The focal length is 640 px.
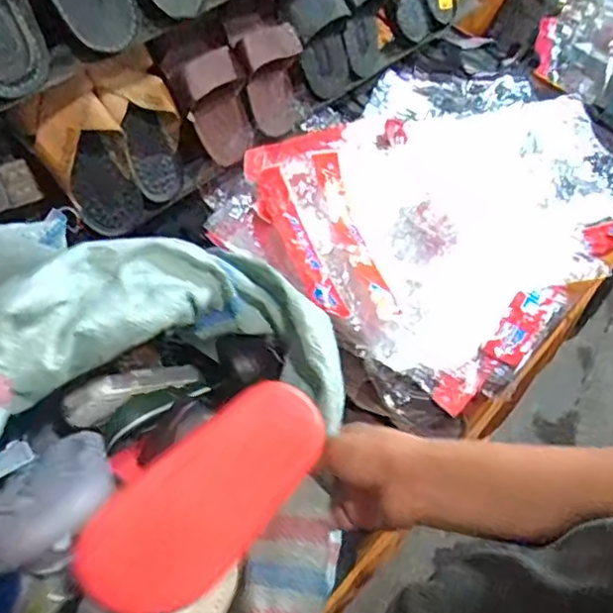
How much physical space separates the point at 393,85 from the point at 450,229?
0.959 ft

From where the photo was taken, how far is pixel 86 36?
0.632 meters

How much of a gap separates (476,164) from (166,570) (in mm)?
837

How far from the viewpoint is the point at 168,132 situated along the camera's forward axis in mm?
811

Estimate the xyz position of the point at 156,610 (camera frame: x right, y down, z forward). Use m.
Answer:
(-0.100, 0.204, 0.415)

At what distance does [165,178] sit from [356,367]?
348 mm

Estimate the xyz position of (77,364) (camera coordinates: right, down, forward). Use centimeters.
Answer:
(-17.3, 4.4, 47.5)

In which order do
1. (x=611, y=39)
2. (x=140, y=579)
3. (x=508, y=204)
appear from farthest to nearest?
(x=611, y=39), (x=508, y=204), (x=140, y=579)

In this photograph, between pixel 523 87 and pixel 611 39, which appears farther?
pixel 611 39

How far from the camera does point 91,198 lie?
0.761m

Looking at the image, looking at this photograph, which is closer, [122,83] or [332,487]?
[332,487]

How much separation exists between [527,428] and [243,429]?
1.398 m

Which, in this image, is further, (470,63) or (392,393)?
(470,63)

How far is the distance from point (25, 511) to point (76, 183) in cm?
45.3

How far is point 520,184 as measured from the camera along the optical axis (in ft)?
3.454

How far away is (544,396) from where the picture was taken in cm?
176.9

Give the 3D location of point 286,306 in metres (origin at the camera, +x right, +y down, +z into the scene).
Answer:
(-0.019, 0.000, 0.602)

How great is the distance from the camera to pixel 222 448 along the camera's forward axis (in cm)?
47.2

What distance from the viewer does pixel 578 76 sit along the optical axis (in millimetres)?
1680

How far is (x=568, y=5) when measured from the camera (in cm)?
171.8

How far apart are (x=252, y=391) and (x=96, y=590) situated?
0.569ft

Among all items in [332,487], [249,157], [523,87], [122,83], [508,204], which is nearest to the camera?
[332,487]

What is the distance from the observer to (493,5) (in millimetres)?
1599
